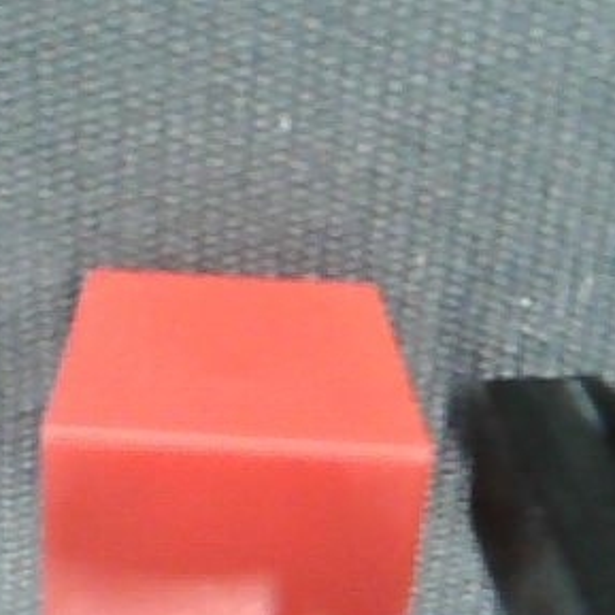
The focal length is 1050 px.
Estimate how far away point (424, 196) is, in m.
0.11
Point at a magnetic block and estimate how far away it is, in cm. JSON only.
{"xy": [239, 443], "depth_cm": 8.6}
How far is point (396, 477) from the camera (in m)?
0.09
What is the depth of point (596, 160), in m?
0.11
